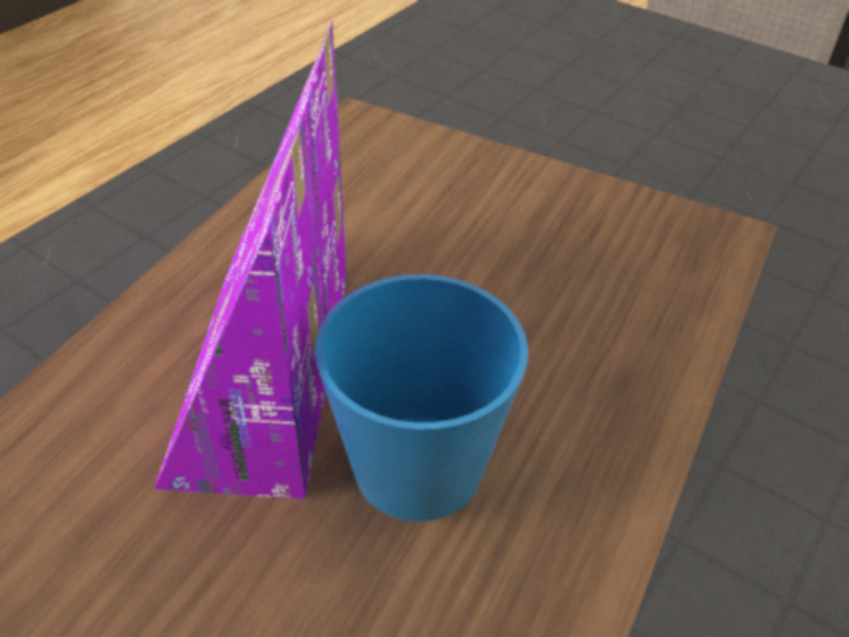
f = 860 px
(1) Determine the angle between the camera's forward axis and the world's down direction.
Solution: 45 degrees
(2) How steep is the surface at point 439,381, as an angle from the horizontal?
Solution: 81 degrees
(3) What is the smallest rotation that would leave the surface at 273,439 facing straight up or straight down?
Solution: 90 degrees
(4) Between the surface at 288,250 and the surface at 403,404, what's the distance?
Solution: 129 millimetres
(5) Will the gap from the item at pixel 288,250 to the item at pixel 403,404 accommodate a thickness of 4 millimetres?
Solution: yes
